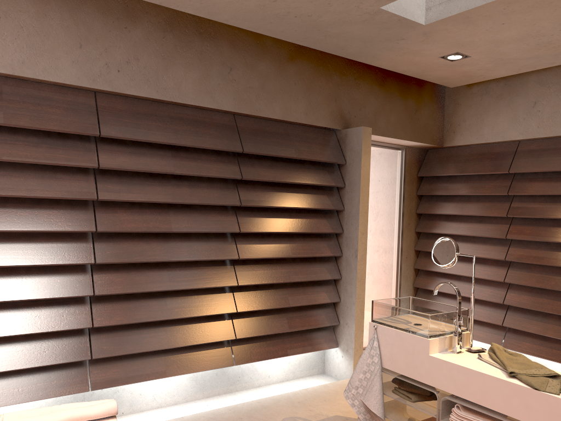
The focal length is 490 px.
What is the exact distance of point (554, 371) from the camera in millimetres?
2219

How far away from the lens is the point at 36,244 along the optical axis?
2747 mm

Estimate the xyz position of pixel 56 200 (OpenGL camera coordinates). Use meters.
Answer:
(-1.31, 0.06, -2.83)

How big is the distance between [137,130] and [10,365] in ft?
4.95

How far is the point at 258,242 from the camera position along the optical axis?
3600 mm

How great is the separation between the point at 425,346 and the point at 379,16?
6.29 ft

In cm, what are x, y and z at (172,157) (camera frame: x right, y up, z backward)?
(-71, 35, -320)

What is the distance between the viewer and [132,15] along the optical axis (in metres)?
3.04

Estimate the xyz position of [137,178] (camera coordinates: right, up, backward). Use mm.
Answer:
(-910, 204, -3085)

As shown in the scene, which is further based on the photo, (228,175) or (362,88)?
(362,88)

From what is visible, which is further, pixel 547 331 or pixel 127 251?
pixel 547 331

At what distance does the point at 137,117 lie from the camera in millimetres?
3083

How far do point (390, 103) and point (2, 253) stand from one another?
328cm

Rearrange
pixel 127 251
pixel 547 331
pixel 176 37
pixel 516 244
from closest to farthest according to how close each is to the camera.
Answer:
1. pixel 127 251
2. pixel 176 37
3. pixel 547 331
4. pixel 516 244

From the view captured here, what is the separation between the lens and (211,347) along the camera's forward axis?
134 inches

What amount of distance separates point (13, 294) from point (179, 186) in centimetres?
115

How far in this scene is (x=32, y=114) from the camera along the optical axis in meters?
2.70

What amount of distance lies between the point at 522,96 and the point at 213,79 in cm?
268

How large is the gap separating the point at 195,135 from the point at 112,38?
77cm

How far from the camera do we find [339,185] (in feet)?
13.0

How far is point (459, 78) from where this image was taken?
13.7 ft

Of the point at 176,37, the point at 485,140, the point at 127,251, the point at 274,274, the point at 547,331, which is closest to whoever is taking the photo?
the point at 127,251

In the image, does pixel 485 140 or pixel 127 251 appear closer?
pixel 127 251
